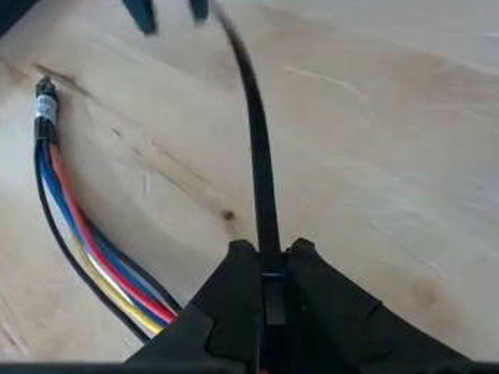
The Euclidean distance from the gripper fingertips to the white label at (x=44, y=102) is 0.17 m.
